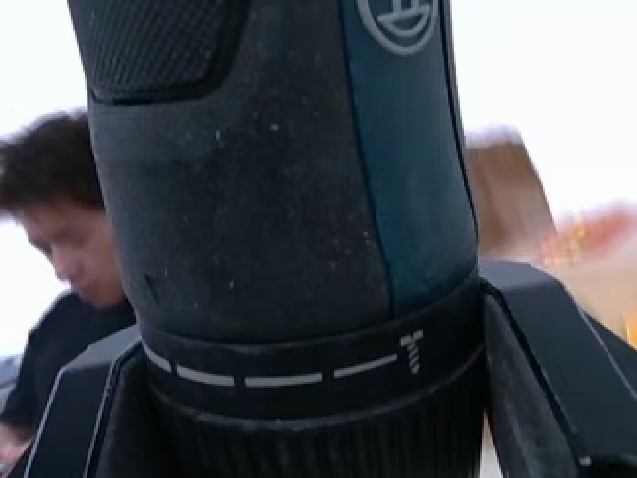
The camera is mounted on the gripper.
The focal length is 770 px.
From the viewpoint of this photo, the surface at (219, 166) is 6.4 cm away.
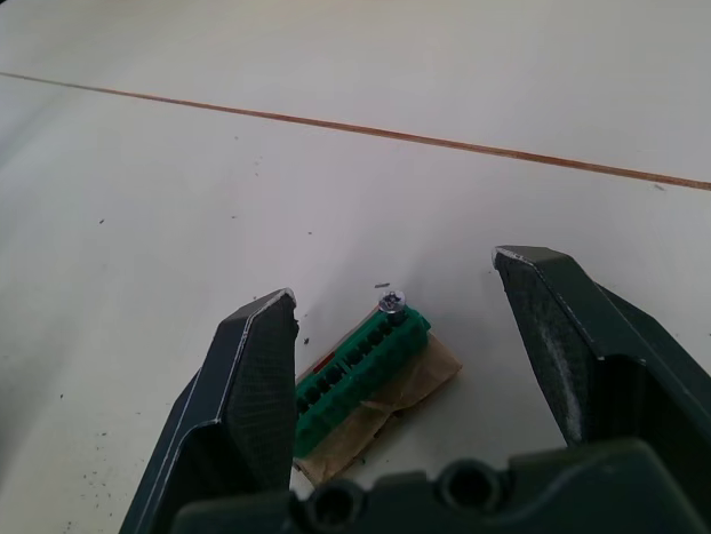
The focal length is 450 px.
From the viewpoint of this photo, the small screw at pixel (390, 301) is 10.7 cm away.
